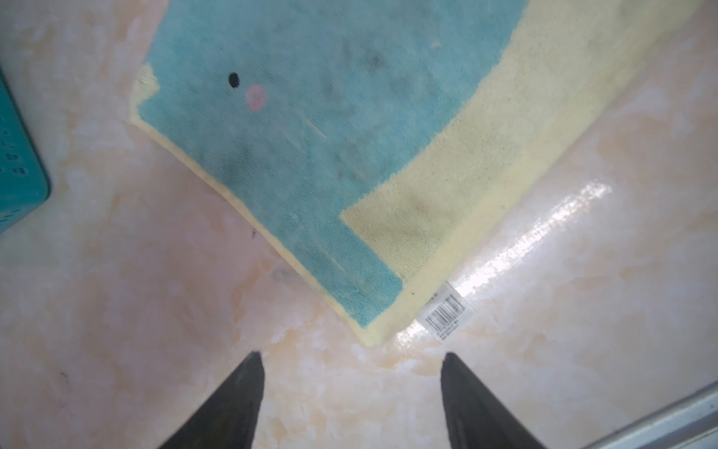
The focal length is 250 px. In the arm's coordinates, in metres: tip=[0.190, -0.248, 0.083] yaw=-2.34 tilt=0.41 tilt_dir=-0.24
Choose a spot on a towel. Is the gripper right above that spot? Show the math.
Towel: pixel (372, 122)
Spot straight below the gripper: (373, 290)
Error right in the picture ~ 0.000 m
Error up in the picture ~ 0.100 m
Picture right, in the arm's axes = (cos(yaw), sin(yaw)) = (cos(-2.34), sin(-2.34)) = (-0.696, -0.718)
Picture up, in the arm's axes = (-sin(yaw), cos(yaw)) = (0.718, -0.696)
Move = error right * picture right + error up * picture up = 0.000 * (-0.696, -0.718) + 0.100 * (0.718, -0.696) = (0.072, -0.070) m
Goal = tip + move = (0.190, -0.248) + (0.072, -0.070) = (0.262, -0.318) m
Length of the move = sqrt(0.072**2 + (-0.070)**2) = 0.100 m
Lined up (within 0.02 m)? 0.100 >= 0.02, so no
